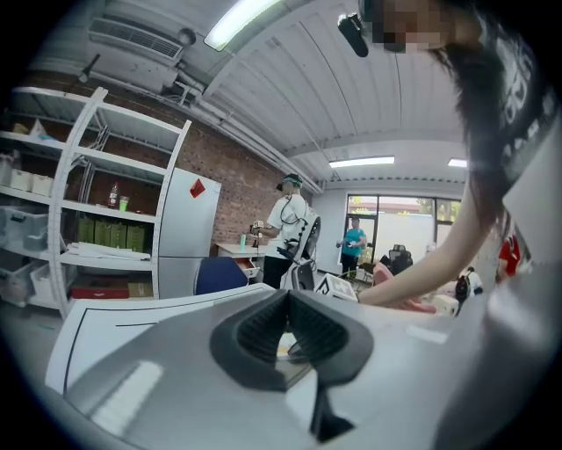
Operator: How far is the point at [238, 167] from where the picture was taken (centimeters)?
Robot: 218.5
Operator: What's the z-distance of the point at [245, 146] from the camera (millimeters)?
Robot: 2237
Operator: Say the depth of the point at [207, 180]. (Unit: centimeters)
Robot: 125.4
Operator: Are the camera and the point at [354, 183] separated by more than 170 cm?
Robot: yep
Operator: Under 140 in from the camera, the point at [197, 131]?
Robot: yep
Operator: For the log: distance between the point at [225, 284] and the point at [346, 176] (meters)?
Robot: 3.942
